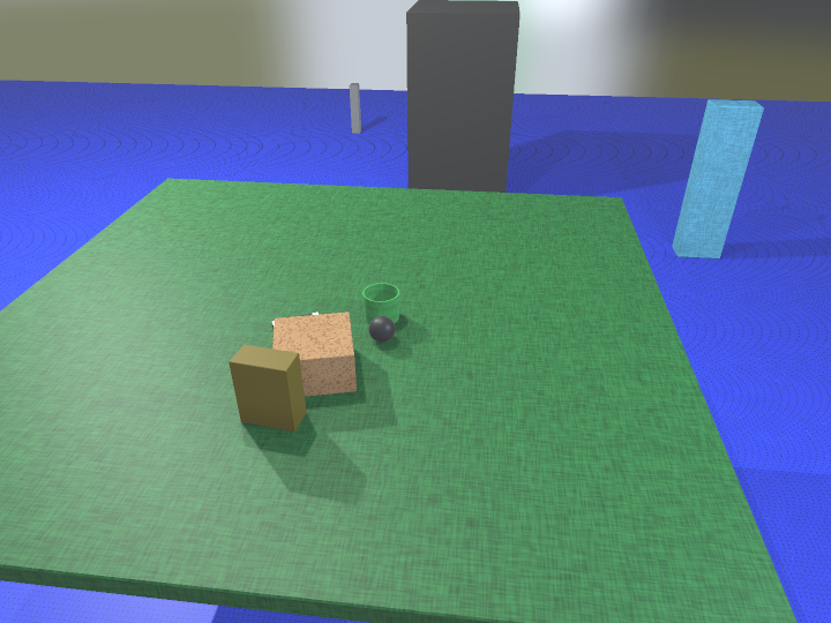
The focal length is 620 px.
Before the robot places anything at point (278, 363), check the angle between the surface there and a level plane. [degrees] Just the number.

2

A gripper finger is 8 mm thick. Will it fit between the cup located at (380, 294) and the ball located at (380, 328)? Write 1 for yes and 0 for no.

1

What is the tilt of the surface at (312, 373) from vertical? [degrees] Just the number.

0

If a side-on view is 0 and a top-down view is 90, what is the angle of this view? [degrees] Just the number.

33

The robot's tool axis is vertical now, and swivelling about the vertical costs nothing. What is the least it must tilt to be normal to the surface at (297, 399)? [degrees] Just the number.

90

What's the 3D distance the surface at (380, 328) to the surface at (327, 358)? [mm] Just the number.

143

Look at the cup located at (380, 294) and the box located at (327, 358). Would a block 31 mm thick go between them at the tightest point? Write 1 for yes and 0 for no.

1

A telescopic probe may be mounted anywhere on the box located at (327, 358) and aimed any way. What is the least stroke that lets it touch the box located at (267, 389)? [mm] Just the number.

16

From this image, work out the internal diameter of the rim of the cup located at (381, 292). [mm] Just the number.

59

